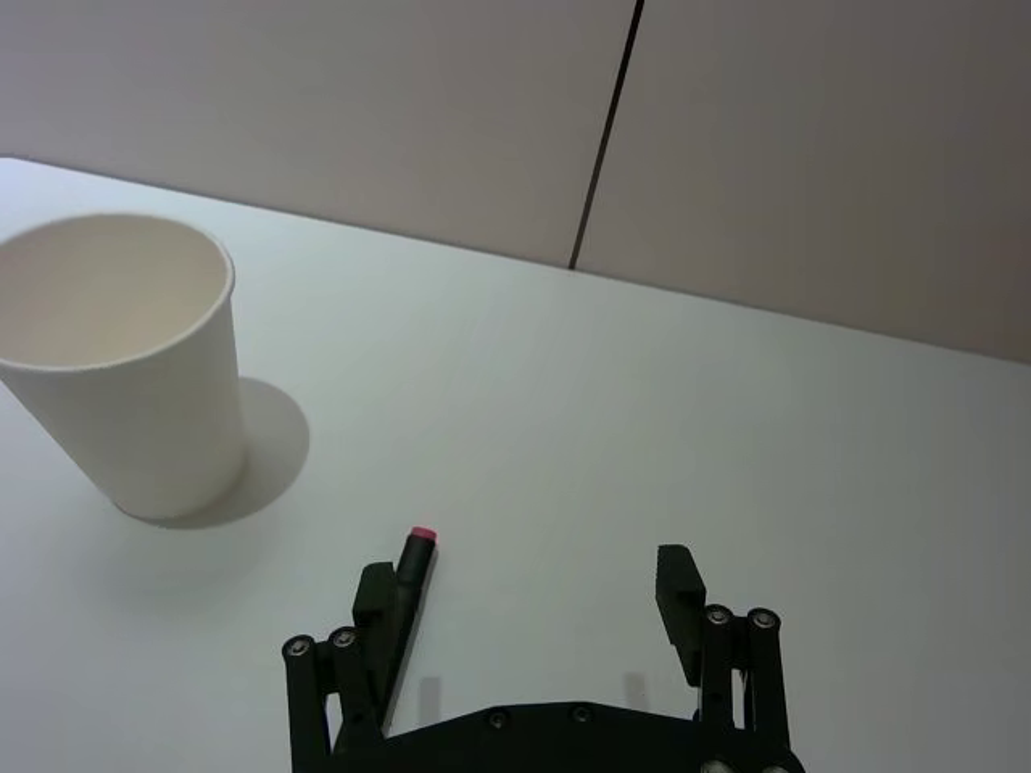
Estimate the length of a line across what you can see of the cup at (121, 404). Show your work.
Physical size: about 13.9 cm
Edges: (108, 214), (130, 515)
Size in pixels = sqrt((130 - 108)^2 + (515 - 214)^2) = 302 px
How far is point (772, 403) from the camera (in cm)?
43.2
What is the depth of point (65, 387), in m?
0.217
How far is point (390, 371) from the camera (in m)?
0.396
